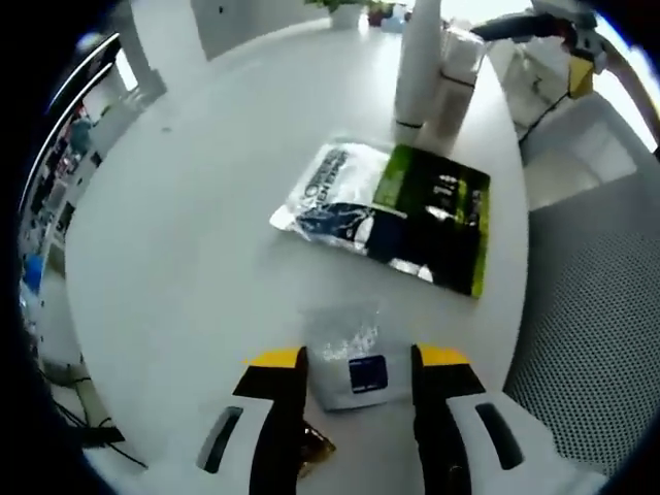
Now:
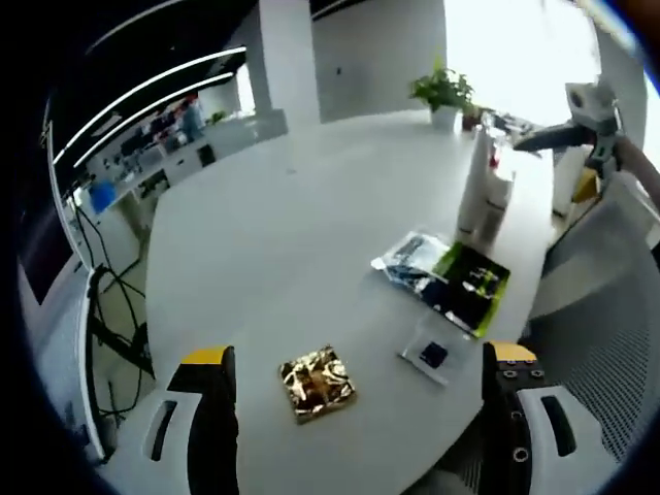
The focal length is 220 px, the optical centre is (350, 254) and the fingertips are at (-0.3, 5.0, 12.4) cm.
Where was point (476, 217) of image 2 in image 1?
[427, 101]
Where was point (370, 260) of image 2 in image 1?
[270, 216]
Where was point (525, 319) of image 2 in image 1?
[526, 246]
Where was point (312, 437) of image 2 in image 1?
out of view
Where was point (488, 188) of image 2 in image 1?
[443, 57]
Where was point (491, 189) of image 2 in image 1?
[448, 58]
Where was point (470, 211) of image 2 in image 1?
[416, 95]
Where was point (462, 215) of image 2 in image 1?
[401, 102]
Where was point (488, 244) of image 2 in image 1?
[449, 140]
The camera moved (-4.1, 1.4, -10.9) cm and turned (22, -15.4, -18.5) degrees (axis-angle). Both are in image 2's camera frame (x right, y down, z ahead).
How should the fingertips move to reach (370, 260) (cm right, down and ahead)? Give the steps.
In image 1: (270, 216)
Lens distortion: too large to triangulate
Estimated depth ≈ 28.8 cm
Right of the camera = (x - centre x) × depth / focal length = (370 - 350) × 28.8 / 220 = 2.6 cm
Down from the camera = (y - centre y) × depth / focal length = (260 - 254) × 28.8 / 220 = 0.8 cm
From the fingertips = (right, down, depth) - fingertips = (2.6, 0.8, 28.8) - (-0.3, 5.0, 12.4) = (2.9, -4.2, 16.4) cm
Is that point where the fingertips would close? no
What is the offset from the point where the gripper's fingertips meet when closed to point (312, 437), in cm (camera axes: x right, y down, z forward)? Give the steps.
In image 1: out of view, so can't triangulate
Estimated depth ≈ 13.8 cm
Right of the camera ≈ -3.3 cm
Down from the camera ≈ 15.9 cm
From the fingertips = (right, down, depth) - fingertips = (-3.3, 15.9, 13.8) - (-0.3, 5.0, 12.4) = (-3.0, 10.9, 1.4) cm
Is that point where the fingertips would close? no
